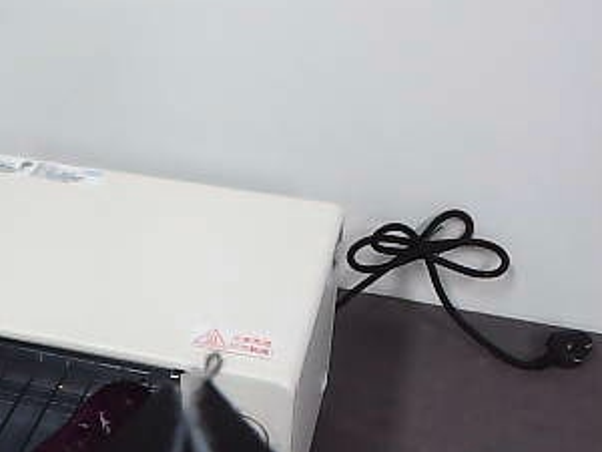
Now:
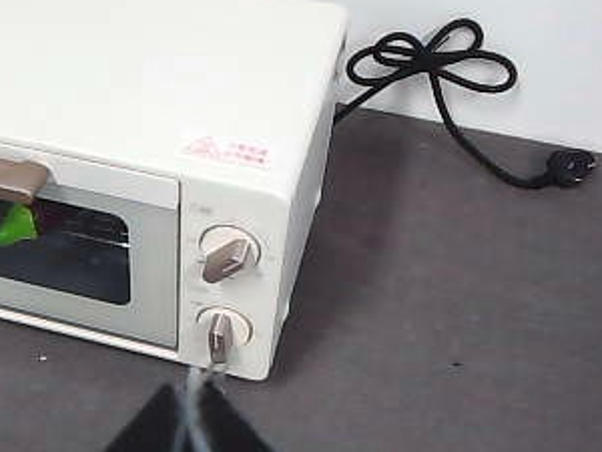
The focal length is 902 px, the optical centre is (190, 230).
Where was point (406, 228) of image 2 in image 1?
[413, 410]
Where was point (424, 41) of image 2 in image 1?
[418, 230]
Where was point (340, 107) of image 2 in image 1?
[342, 293]
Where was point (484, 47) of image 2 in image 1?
[476, 235]
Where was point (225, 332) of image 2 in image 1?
out of view
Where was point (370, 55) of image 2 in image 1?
[368, 244]
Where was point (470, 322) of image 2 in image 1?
out of view
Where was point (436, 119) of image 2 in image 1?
[435, 303]
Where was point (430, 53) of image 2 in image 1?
[425, 241]
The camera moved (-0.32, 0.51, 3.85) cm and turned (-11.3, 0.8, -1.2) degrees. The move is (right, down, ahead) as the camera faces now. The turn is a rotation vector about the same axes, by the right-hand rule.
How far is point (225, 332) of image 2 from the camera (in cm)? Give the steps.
Match in image 1: out of view, so can't triangulate
Depth ≈ 58.3 cm
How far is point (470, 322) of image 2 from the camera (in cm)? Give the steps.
Match in image 1: out of view, so can't triangulate
Depth ≈ 70.3 cm
